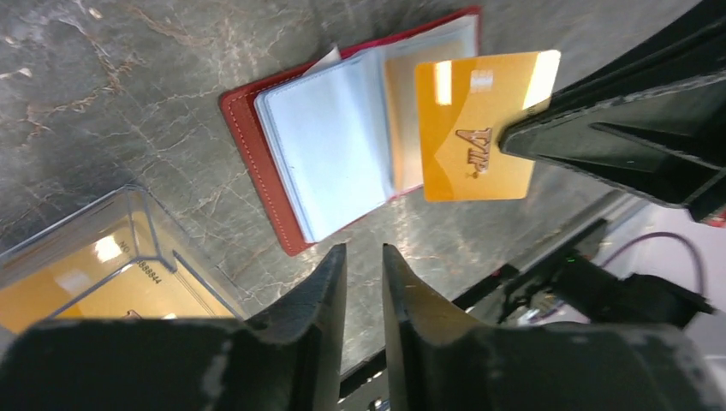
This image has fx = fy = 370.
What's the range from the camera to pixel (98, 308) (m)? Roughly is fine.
Estimated at 0.15 m.
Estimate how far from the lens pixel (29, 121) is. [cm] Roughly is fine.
Estimated at 14 cm.
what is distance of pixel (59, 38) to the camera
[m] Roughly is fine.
Approximately 0.13 m.
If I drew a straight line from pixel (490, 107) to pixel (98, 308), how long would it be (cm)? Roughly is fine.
About 18 cm.
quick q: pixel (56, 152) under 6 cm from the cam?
No
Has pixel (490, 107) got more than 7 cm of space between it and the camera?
Yes
